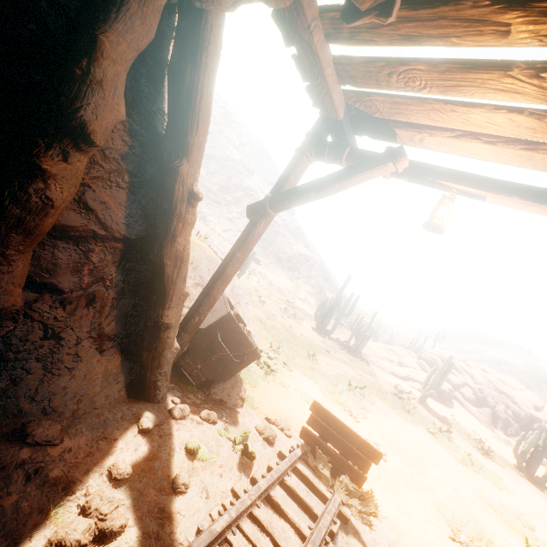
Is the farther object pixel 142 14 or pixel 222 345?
pixel 222 345

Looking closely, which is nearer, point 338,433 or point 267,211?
point 267,211

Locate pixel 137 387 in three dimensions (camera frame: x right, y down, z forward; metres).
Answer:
(-1.77, 1.48, 3.55)

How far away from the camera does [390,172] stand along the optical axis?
132 inches

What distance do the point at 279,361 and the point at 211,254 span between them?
460cm

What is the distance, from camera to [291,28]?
8.16 feet

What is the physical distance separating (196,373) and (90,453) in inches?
82.2

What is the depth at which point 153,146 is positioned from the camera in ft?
8.50

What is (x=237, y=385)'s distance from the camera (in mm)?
4930

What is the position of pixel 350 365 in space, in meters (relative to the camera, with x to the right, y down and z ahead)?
(4.58, 5.44, 16.20)

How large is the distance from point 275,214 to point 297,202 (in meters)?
0.40

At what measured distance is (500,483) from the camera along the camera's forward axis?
10.3 m

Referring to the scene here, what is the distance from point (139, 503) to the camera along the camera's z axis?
7.80 ft

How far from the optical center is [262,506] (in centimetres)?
299

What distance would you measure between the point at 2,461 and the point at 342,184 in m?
4.11

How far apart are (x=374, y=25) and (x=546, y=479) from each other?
20323mm

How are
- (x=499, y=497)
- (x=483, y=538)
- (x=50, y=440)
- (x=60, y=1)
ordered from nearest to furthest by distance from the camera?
(x=60, y=1), (x=50, y=440), (x=483, y=538), (x=499, y=497)

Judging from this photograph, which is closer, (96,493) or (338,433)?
(96,493)

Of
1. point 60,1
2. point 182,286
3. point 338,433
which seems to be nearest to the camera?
point 60,1

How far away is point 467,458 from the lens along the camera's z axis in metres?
10.5

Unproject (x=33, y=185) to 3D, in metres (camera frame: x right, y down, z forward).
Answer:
(-1.53, -0.56, 1.75)

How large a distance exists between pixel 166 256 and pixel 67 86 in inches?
58.8

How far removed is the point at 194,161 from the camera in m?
2.56
